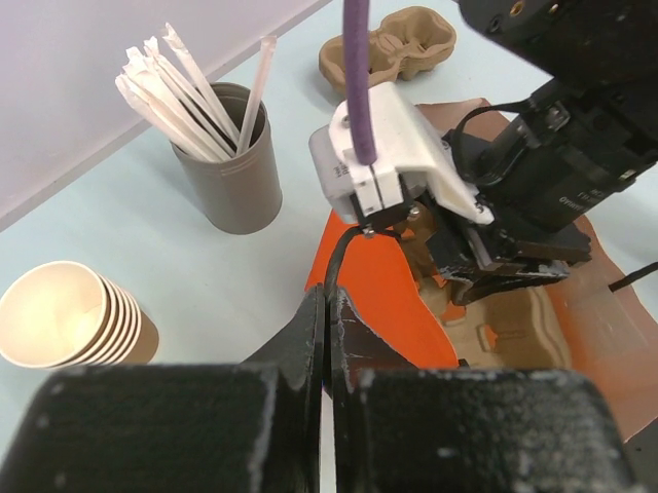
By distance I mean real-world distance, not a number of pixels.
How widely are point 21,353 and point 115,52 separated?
393 mm

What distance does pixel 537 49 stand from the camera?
122 mm

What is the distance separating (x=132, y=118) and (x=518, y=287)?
58.5 cm

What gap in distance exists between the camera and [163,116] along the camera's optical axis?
0.38m

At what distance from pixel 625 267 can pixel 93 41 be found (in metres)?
0.73

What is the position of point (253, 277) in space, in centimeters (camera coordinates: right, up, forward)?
(-9.8, -3.5, 49.9)

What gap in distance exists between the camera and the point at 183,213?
1.752ft

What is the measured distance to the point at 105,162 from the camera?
0.57 metres

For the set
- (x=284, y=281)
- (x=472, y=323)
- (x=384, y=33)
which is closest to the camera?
(x=472, y=323)

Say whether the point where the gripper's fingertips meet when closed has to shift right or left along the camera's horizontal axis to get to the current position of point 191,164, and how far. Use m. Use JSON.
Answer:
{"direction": "left", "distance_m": 0.138}

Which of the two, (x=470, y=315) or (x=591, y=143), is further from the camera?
(x=470, y=315)

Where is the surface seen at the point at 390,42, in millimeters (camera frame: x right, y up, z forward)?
(85, 307, 592)

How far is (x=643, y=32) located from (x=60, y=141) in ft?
2.06

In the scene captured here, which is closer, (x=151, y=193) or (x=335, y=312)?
(x=335, y=312)

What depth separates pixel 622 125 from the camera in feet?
0.50

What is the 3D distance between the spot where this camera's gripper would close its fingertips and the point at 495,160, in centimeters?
10.5

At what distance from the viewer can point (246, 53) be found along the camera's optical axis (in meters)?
0.67

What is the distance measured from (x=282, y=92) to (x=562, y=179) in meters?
0.53

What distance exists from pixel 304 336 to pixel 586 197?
0.488ft

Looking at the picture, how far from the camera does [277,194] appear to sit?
51.1 cm

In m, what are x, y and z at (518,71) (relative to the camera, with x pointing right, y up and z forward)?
(0.309, 0.296, 0.661)

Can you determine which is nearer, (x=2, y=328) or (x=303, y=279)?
(x=2, y=328)

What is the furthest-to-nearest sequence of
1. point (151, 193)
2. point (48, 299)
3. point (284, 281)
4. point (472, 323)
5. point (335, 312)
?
point (151, 193)
point (284, 281)
point (48, 299)
point (472, 323)
point (335, 312)

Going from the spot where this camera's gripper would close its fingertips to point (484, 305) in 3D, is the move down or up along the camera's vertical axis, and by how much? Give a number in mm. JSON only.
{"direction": "down", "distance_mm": 23}

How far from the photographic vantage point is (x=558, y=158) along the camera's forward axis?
166 millimetres

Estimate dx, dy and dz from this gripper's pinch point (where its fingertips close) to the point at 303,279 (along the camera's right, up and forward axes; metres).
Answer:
(-0.034, -0.020, 0.349)

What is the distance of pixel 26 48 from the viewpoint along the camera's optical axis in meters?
0.44
